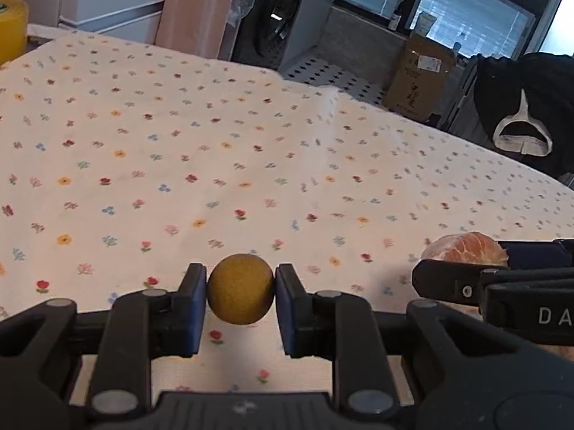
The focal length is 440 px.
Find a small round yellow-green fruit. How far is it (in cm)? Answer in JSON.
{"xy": [239, 293], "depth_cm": 13.9}
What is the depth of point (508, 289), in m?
0.128
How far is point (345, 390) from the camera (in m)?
0.063
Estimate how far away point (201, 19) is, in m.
1.141
